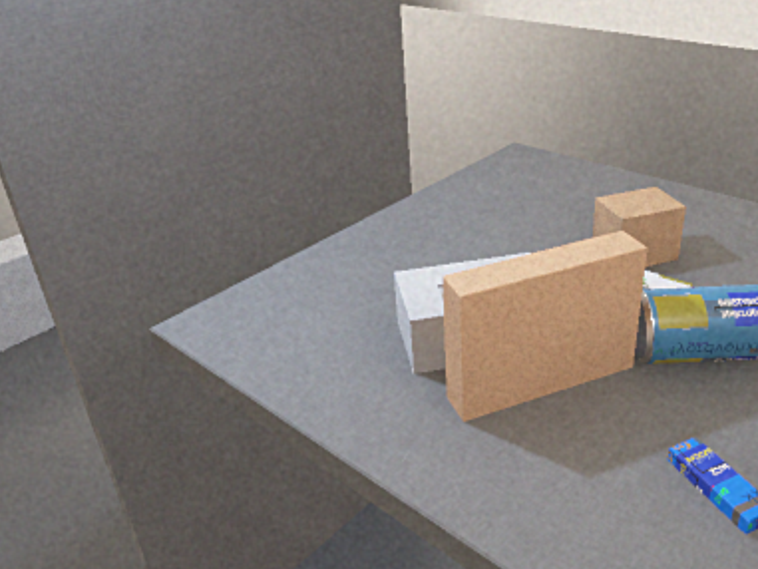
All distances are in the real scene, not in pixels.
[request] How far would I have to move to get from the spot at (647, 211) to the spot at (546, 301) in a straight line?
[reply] about 25.5 cm
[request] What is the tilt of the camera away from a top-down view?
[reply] about 58 deg
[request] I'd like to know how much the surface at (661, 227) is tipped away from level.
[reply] about 90 deg
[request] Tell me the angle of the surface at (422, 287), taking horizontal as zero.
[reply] about 0 deg
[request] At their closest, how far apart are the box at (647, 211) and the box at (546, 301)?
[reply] about 13.6 cm
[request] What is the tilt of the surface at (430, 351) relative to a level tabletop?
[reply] about 90 deg
